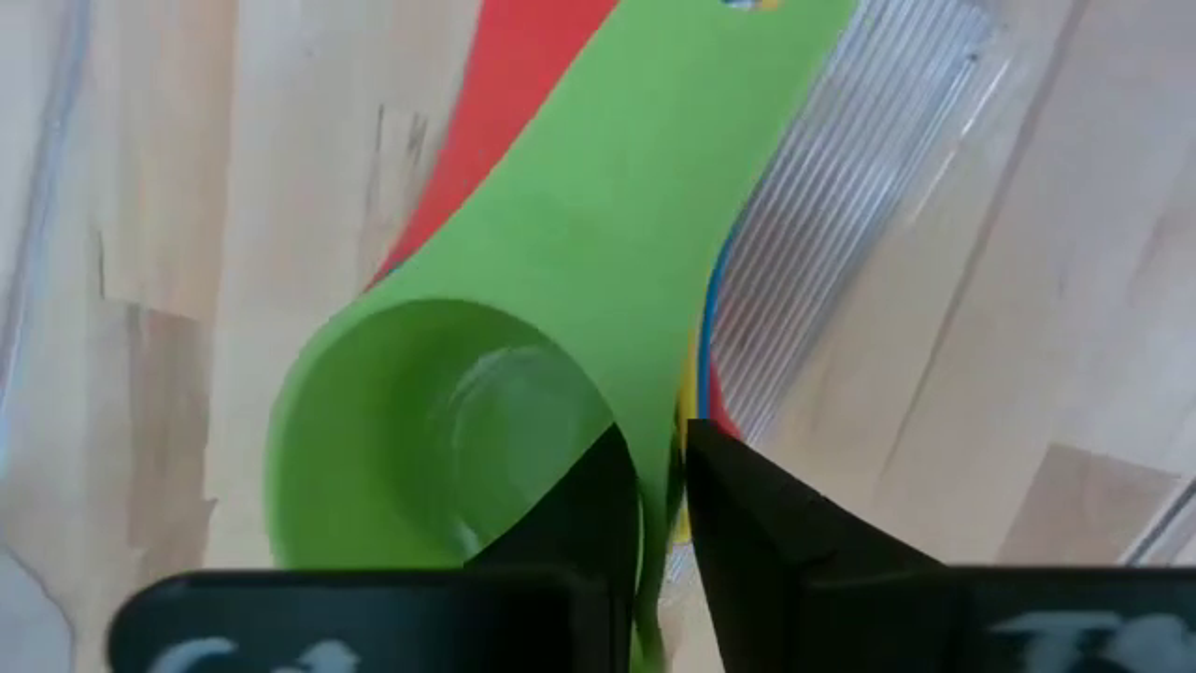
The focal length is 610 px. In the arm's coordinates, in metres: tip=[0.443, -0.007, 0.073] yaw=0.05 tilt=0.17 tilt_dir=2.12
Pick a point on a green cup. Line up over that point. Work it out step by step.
Green cup: pixel (449, 430)
Going straight down, the gripper lands at: (659, 448)
Error right in the image ≈ -0.049 m
Error up in the image ≈ -0.008 m, after correcting for the viewing angle (in raw pixels, the point is above the landing spot)
Image right, in the arm's axes = (cos(yaw), sin(yaw)) = (cos(0.05), sin(0.05)) = (0.999, 0.050)
Image up, in the arm's axes = (-sin(yaw), cos(yaw)) = (-0.050, 0.999)
Move = error right × image right + error up × image up = -0.049 × (0.999, 0.050) + (-0.008) × (-0.050, 0.999) = (-0.049, -0.010) m
New position = tip + move = (0.443, -0.007) + (-0.049, -0.010) = (0.394, -0.017) m
Distance to move = √((-0.049)² + (-0.010)²) = 0.050 m
Lined up already (within 0.02 m)? 0.050 ≥ 0.02, so no
